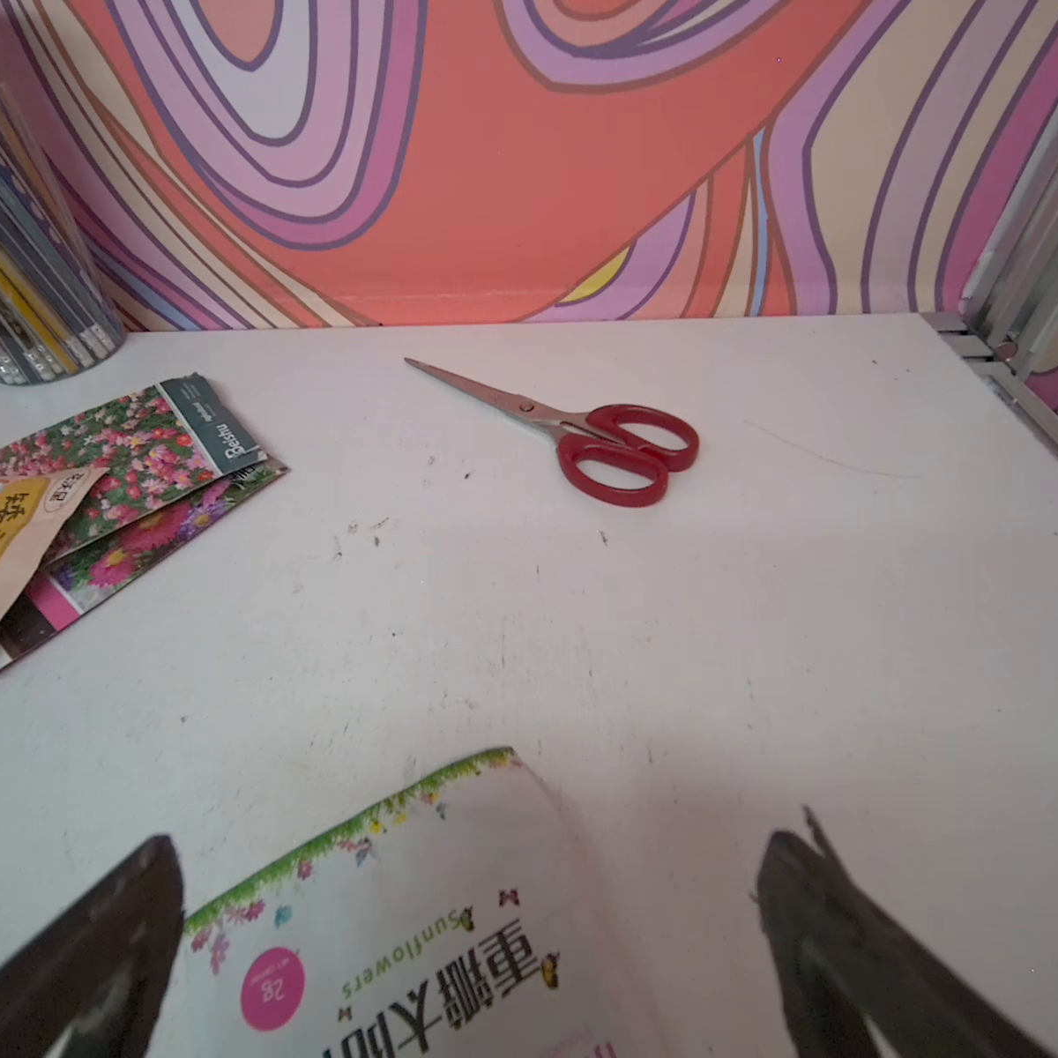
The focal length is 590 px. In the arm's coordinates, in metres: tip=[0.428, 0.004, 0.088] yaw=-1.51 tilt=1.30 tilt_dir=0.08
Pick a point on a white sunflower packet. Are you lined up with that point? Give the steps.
White sunflower packet: pixel (437, 915)
Spot straight below the gripper: (489, 988)
Offset right in the picture ~ -0.014 m
Offset up in the picture ~ 0.015 m
Picture right, in the arm's axes = (cos(yaw), sin(yaw)) = (cos(-1.51), sin(-1.51)) = (0.061, -0.998)
Picture up, in the arm's axes = (-sin(yaw), cos(yaw)) = (0.998, 0.061)
Move = offset right * picture right + offset up * picture up = -0.014 * (0.061, -0.998) + 0.015 * (0.998, 0.061) = (0.014, 0.015) m
Target = tip + move = (0.428, 0.004) + (0.014, 0.015) = (0.442, 0.019) m
Length of the move = sqrt(0.014**2 + 0.015**2) = 0.021 m
Lined up (within 0.02 m)? 0.021 >= 0.02, so no
